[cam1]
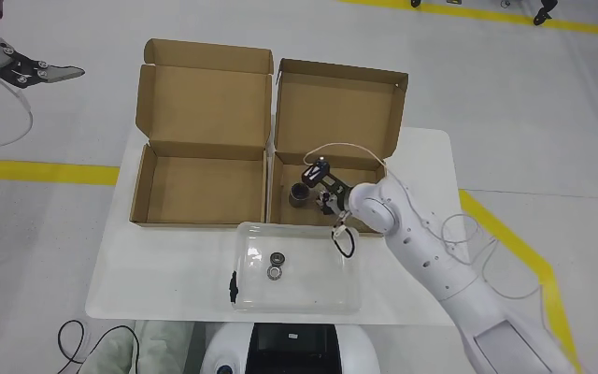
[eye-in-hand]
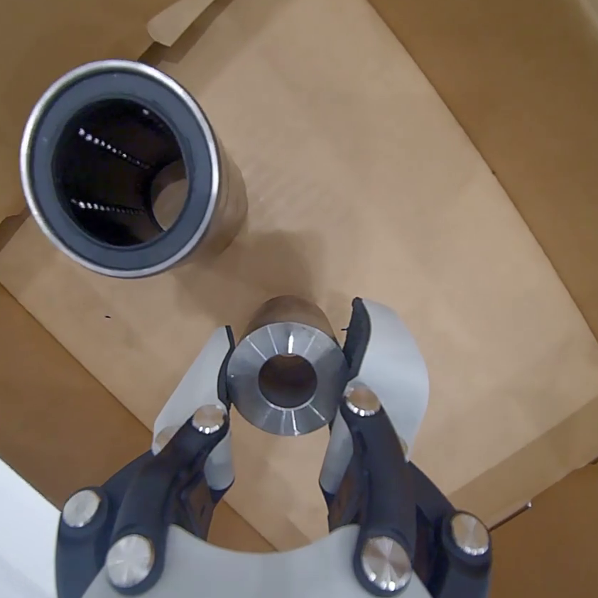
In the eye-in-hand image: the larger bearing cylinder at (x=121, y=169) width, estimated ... 49 mm.
